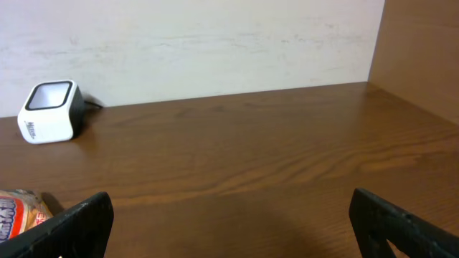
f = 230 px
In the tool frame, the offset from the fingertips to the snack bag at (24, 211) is 21.7 centimeters left, 11.3 centimeters down and 11.4 centimeters forward.
